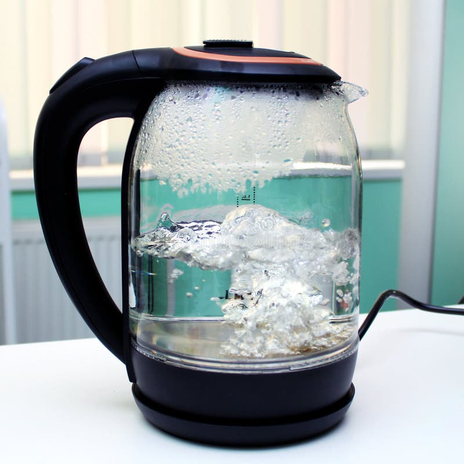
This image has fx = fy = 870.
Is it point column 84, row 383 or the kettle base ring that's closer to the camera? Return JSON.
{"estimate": "kettle base ring"}

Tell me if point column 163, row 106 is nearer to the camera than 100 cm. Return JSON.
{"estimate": true}

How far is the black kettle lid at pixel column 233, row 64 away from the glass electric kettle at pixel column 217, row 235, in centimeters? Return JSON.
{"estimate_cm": 10.4}

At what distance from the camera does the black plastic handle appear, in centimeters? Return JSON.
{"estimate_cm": 55.8}

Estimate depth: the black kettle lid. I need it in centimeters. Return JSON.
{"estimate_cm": 52.0}

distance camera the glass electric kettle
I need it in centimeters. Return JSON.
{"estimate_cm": 53.6}

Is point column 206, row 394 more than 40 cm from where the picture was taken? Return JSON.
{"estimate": true}

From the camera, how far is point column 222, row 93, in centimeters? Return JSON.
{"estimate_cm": 53.5}

